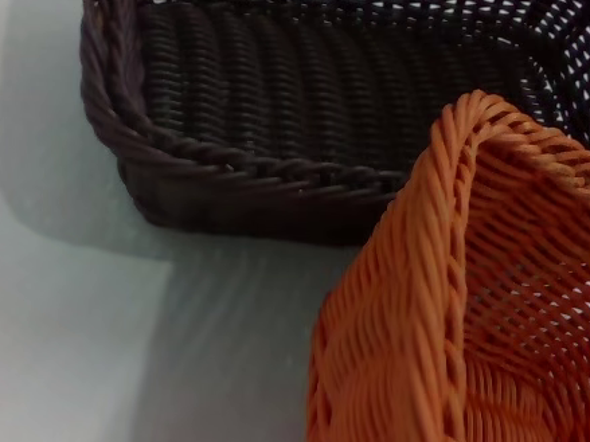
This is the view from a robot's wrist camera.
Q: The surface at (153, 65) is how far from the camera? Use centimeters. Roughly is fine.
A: 44
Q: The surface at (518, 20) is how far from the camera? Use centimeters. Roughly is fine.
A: 55
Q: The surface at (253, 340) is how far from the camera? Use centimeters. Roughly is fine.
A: 38
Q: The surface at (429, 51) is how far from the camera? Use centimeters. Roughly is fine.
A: 53
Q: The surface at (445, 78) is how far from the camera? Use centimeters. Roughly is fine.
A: 52
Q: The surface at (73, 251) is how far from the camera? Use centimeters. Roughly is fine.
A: 37
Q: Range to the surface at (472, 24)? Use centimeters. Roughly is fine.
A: 55
